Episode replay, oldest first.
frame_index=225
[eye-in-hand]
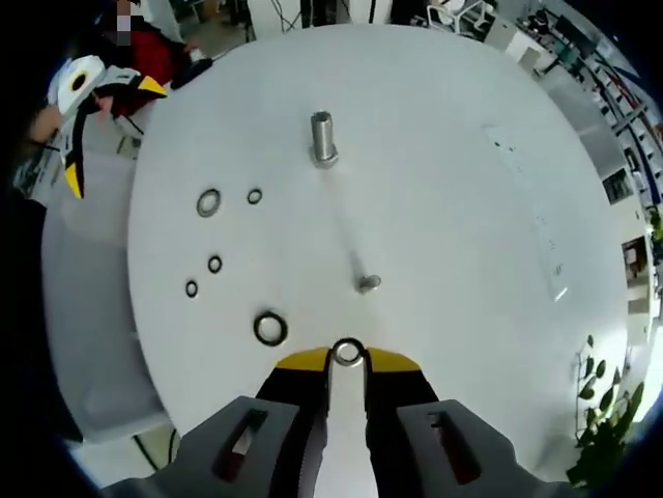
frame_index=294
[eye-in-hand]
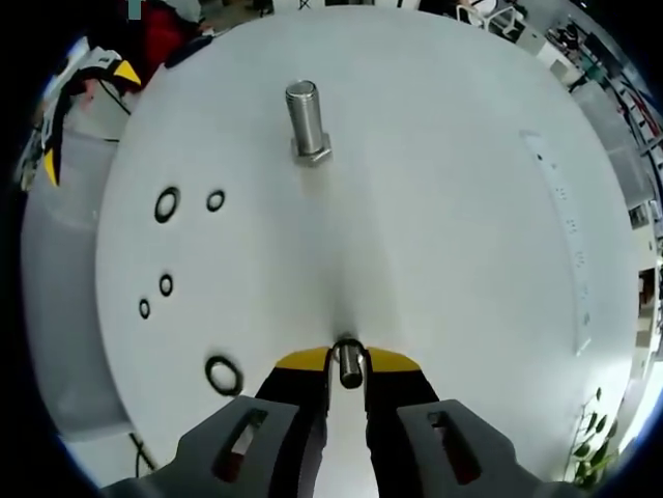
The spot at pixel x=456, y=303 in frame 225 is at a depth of 20.3 cm.
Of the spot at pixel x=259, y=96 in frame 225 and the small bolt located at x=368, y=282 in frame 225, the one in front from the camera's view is the small bolt located at x=368, y=282 in frame 225.
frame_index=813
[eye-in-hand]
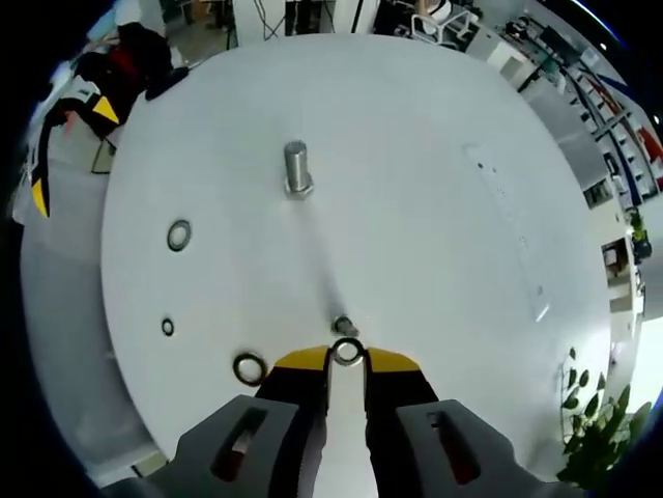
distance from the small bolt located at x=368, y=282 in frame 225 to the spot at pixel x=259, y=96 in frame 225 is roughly 31.3 cm
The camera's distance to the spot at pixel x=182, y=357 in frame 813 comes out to 16.5 cm.
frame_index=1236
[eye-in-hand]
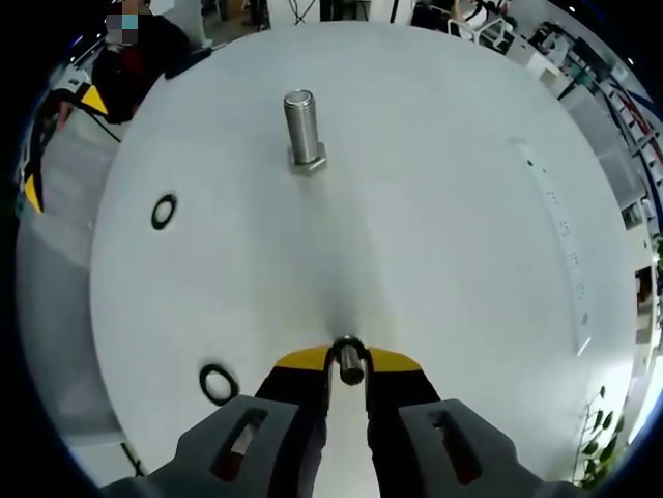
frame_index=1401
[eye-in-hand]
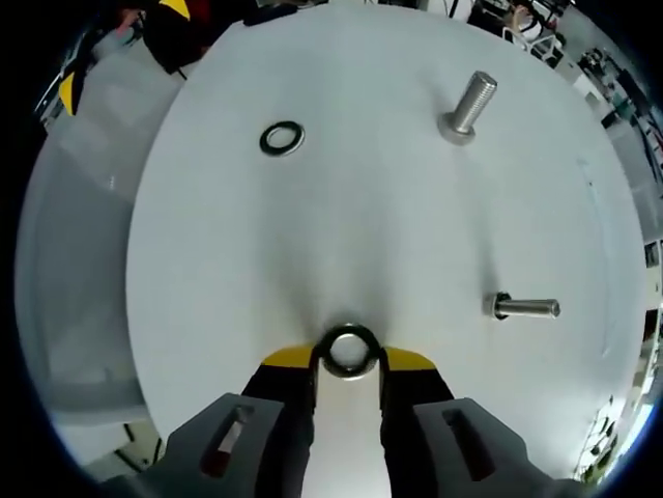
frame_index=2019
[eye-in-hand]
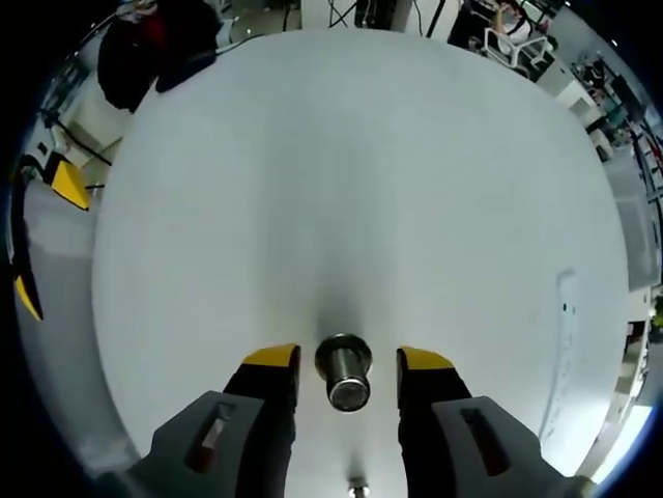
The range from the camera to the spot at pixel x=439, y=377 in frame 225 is 18.8 cm.
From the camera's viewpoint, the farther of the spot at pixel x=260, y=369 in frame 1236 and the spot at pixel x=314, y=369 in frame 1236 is the spot at pixel x=260, y=369 in frame 1236.
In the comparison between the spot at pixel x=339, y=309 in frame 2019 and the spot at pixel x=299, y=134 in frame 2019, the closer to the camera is the spot at pixel x=339, y=309 in frame 2019.
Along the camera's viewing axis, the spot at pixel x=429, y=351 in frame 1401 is 12.0 cm out.
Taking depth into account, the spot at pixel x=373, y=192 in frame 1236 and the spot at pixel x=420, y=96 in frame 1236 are 16.5 cm apart.
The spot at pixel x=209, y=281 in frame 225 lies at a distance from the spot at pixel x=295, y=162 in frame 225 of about 16.2 cm.
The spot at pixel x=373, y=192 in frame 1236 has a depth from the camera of 16.3 cm.
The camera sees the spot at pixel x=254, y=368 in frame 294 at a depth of 13.3 cm.
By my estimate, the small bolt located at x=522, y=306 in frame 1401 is 9.1 cm from the camera.
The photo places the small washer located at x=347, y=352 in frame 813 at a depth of 12.3 cm.
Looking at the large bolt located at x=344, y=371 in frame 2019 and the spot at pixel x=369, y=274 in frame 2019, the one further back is the spot at pixel x=369, y=274 in frame 2019.
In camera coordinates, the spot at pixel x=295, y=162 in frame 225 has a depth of 23.1 cm.
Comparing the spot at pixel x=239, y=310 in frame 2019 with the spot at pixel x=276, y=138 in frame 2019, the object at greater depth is the spot at pixel x=276, y=138 in frame 2019.
